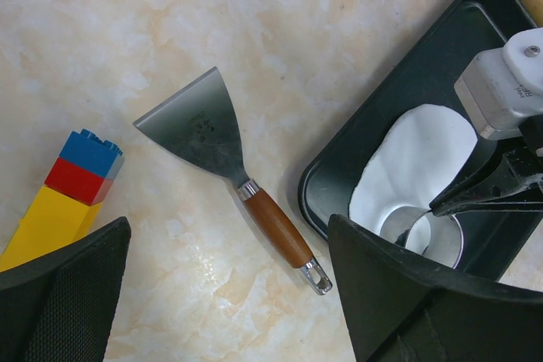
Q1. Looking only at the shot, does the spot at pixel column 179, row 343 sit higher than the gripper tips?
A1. No

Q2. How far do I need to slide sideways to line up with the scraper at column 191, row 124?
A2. 35 millimeters left

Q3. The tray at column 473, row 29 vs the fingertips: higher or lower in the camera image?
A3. Higher

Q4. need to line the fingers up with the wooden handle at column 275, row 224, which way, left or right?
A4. Right

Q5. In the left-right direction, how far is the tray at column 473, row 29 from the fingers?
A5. 275 millimeters right

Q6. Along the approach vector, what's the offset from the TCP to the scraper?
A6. 141 millimeters

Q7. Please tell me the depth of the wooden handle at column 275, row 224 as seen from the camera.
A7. 281 millimeters

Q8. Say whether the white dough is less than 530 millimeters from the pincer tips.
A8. Yes

